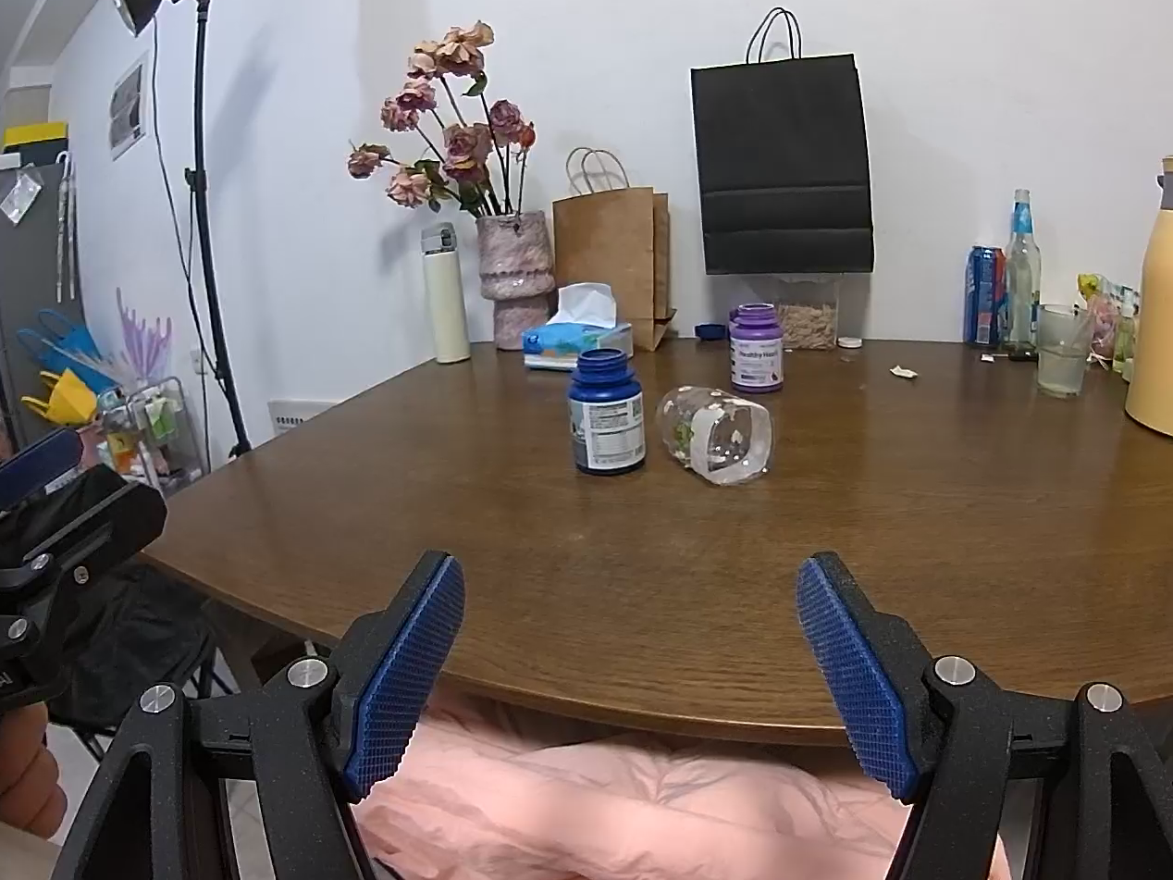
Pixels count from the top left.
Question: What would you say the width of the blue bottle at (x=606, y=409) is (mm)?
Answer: 60 millimeters

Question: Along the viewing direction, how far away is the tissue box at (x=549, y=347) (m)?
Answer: 0.802 meters

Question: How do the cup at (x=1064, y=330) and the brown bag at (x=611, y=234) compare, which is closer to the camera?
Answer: The cup

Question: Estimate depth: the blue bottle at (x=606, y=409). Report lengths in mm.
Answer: 457 millimeters

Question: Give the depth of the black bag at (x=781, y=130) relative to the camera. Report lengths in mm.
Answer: 722 millimeters

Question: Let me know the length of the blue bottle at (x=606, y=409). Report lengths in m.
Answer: 0.103 meters

